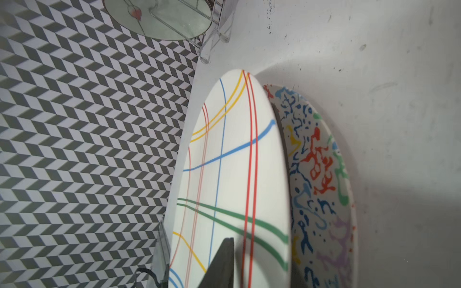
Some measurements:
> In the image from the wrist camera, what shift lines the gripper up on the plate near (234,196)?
Shift 3 millimeters to the left and 7 millimeters up.
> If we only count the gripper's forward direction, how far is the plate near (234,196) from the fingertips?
Looks like 28 millimeters.
